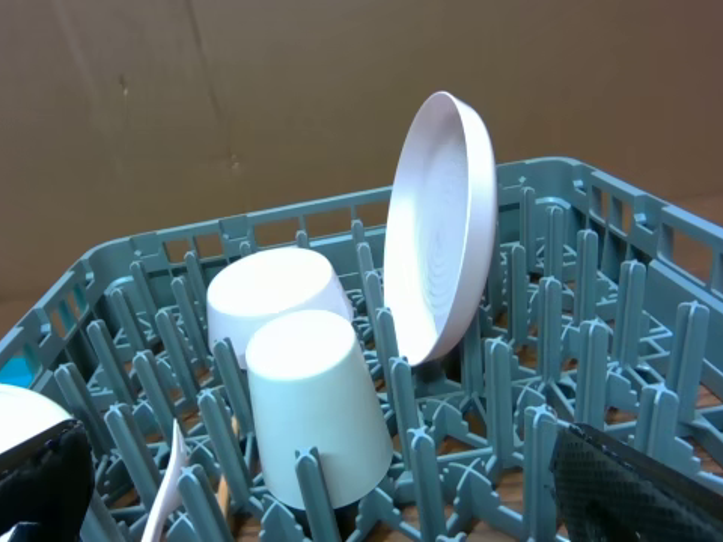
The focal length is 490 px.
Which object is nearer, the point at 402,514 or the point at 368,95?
the point at 402,514

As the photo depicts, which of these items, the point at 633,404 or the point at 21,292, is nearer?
the point at 633,404

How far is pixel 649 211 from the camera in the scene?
13.24 inches

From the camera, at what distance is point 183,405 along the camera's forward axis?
37.8 centimetres

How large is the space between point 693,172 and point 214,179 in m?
0.569

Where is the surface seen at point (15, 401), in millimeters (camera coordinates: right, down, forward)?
(-185, 70, 246)

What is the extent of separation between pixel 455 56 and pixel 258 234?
0.945 feet

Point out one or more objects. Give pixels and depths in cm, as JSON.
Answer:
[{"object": "small cup", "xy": [312, 399], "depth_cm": 22.8}, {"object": "bowl", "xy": [274, 294], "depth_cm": 34.5}, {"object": "pink-white plate", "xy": [440, 225], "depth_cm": 36.2}]

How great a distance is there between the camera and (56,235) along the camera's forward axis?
2.013ft

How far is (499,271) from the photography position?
1.385ft

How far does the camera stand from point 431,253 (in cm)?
37.2

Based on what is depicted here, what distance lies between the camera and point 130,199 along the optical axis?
0.596 m

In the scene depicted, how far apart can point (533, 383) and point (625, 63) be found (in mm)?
399

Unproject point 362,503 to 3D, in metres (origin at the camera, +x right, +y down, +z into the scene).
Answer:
(0.000, 0.121, 0.254)

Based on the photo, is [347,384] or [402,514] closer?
[347,384]

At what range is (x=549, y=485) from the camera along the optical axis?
228mm

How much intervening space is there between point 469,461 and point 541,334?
102 mm

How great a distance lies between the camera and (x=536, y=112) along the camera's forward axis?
0.564 m
